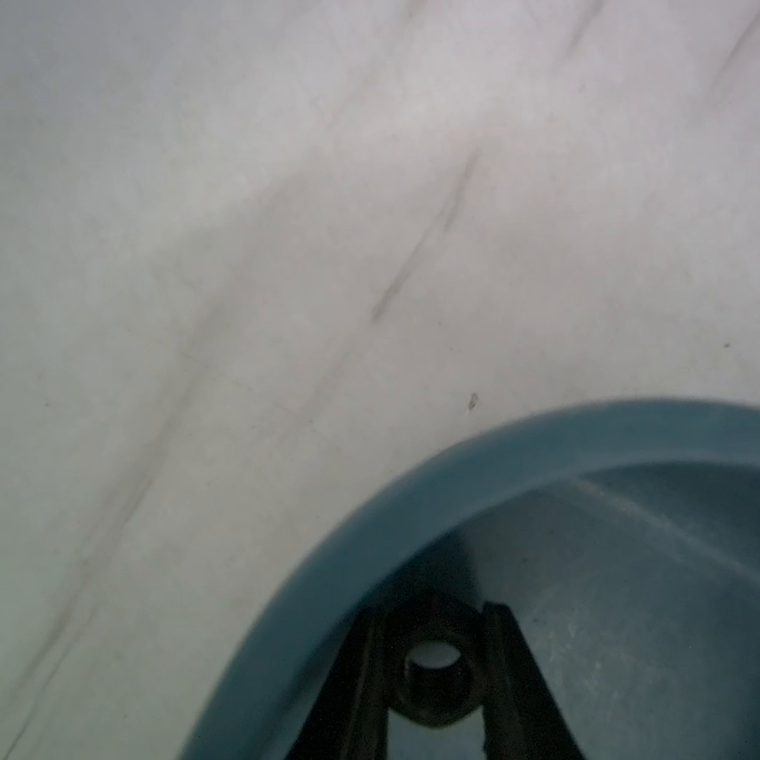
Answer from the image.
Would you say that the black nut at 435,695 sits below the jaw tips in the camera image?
yes
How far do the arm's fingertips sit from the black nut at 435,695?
~13 mm
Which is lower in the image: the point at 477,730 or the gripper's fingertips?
the point at 477,730
